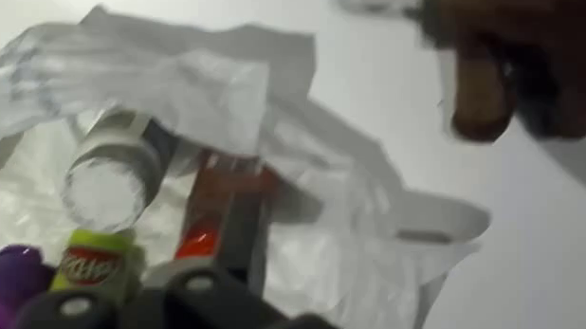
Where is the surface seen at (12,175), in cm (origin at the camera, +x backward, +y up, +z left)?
(-41.7, -0.6, 16.4)

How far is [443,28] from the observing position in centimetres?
38.8

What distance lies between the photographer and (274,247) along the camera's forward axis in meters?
0.44

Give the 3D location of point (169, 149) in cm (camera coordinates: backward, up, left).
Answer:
(-37.9, 0.9, 6.7)

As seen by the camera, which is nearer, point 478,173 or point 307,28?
point 307,28

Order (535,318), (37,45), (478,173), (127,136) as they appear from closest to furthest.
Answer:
(37,45), (127,136), (478,173), (535,318)

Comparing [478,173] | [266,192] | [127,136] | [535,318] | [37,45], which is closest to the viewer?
[37,45]

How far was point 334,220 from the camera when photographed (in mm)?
394

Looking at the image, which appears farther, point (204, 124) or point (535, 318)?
point (535, 318)

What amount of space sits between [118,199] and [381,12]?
0.572 ft

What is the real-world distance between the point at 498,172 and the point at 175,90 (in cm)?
20.9

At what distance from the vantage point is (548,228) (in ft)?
1.45

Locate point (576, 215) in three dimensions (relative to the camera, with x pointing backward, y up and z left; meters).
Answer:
(-0.437, -0.032, -0.180)

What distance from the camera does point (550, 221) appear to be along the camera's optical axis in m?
0.44

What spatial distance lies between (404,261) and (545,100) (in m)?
0.13

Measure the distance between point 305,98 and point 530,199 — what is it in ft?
0.51

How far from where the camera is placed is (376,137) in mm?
417

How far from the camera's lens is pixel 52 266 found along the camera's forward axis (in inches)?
17.29

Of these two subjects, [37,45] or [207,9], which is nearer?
[37,45]

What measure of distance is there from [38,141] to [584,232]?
1.115 ft

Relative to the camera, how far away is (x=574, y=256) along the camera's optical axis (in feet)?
1.47

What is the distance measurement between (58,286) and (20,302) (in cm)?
2.1

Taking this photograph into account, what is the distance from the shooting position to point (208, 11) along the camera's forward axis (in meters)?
0.39
